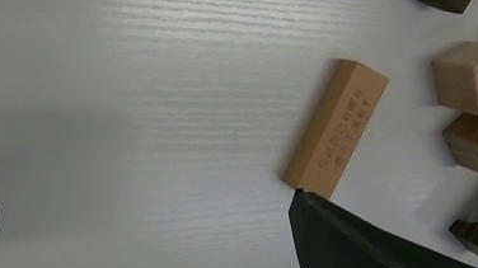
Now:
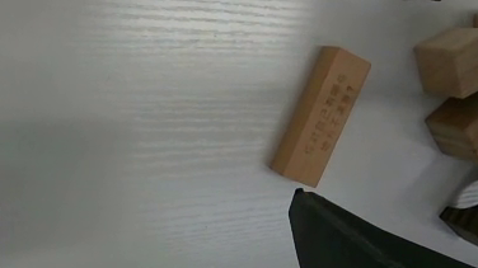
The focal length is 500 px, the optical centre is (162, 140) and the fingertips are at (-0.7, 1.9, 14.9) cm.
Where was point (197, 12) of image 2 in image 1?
[215, 23]
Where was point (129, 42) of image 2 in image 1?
[143, 51]
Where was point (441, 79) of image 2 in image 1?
[460, 94]
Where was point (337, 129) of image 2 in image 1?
[352, 144]
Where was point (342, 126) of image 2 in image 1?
[357, 141]
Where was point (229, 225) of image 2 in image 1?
[239, 236]
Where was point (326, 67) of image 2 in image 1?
[342, 82]
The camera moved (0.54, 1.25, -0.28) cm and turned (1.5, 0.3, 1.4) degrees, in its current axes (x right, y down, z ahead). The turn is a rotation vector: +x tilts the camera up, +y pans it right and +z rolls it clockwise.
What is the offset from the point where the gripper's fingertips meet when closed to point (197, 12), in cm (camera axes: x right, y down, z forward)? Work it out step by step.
Match in image 1: (215, 23)
Lens distortion: small
Corrected for the turn = (215, 23) rotated by (-1.5, -0.3, -1.4) degrees = (209, 36)
Parallax in y = 36 - 12 = 24 px
Pixels from centre = 36 - 140 = -104 px
Depth = (focal length * move down - pixels from centre * move ahead) / parallax = (500 * 1.25 - (-104) * (-0.28)) / 24 = (625 - 29.12) / 24 = 595.88 / 24 = 24.8 cm
Right of the camera = (x - centre x) * depth / focal length = (197 - 162) * 24.8 / 500 = 1.7 cm
Down from the camera = (y - centre y) * depth / focal length = (12 - 140) * 24.8 / 500 = -6.3 cm
From the fingertips = (right, down, depth) - fingertips = (1.7, -6.3, 24.8) - (-0.7, 1.9, 14.9) = (2.4, -8.2, 9.9) cm
Between the fingers? no
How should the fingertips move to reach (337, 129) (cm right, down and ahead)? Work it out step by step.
Match in image 1: (352, 144)
Lens distortion: small
Corrected for the turn = (352, 144) rotated by (-1.5, -0.3, -1.4) degrees = (349, 152)
Parallax in y = 152 - 129 = 23 px
Pixels from centre = 152 - 140 = 12 px
Depth = (focal length * move down - pixels from centre * move ahead) / parallax = (500 * 1.25 - 12 * (-0.28)) / 23 = (625 - (-3.36)) / 23 = 628.36 / 23 = 27.3 cm
Right of the camera = (x - centre x) * depth / focal length = (337 - 162) * 27.3 / 500 = 9.6 cm
Down from the camera = (y - centre y) * depth / focal length = (129 - 140) * 27.3 / 500 = -0.6 cm
From the fingertips = (right, down, depth) - fingertips = (9.6, -0.6, 27.3) - (-0.7, 1.9, 14.9) = (10.3, -2.5, 12.4) cm
Between the fingers? no
